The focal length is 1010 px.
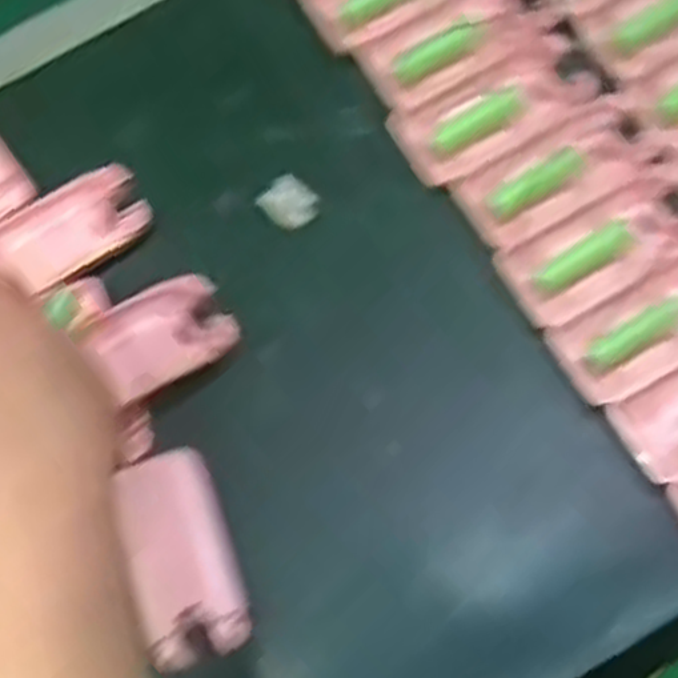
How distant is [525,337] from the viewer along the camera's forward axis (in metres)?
0.475

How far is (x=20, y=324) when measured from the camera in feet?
1.320

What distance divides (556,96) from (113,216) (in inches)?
9.10

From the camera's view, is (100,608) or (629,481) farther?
(629,481)

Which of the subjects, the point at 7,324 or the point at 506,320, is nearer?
the point at 7,324

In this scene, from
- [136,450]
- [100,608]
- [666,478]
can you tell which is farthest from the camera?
[136,450]

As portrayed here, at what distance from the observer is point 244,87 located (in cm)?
55.3

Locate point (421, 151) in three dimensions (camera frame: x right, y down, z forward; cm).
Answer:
(4.2, -9.1, 51.7)

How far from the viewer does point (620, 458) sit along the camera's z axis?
0.451 meters

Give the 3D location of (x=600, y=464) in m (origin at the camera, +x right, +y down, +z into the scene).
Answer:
(0.121, 0.058, 0.458)

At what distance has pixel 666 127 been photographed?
508 mm

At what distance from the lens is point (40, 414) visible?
15.18 inches

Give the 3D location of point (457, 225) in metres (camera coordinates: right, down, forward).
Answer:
(0.058, -0.054, 0.499)

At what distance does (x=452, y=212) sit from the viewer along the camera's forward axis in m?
0.501

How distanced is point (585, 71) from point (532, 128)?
0.038 m

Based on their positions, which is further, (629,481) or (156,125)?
(156,125)

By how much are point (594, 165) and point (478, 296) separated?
90mm

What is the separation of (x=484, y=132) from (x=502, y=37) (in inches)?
2.17

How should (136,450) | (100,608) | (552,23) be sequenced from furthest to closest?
(552,23) → (136,450) → (100,608)

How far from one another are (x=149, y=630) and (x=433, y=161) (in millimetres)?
262

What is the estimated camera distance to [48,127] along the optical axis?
56.4cm

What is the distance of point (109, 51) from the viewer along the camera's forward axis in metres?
0.552

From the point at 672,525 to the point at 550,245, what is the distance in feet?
0.485
